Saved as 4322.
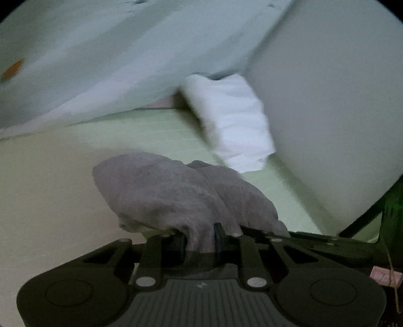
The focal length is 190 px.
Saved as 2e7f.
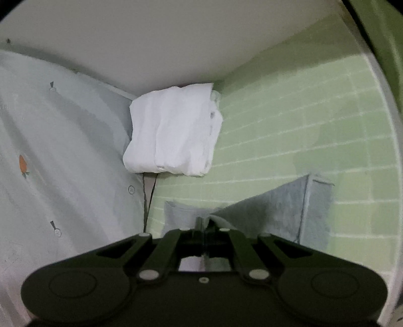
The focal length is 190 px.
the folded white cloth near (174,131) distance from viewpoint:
0.476 meters
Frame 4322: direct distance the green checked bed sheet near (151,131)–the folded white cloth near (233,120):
0.230 meters
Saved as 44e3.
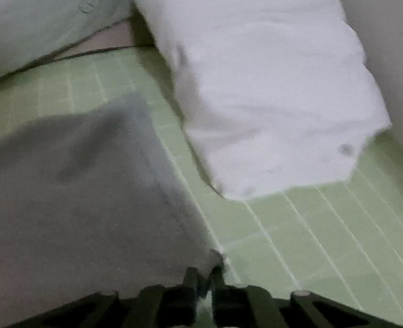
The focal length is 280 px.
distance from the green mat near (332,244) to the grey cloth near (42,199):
0.232 meters
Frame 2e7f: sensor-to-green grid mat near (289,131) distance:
0.275 meters
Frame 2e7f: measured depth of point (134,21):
0.343 meters
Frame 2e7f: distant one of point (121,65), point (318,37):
point (121,65)
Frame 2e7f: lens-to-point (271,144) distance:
0.300 meters
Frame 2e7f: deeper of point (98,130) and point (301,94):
point (98,130)
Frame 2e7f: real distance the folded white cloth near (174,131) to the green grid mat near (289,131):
0.300 meters
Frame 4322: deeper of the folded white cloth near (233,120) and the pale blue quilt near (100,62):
the folded white cloth
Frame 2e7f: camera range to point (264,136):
0.320 meters
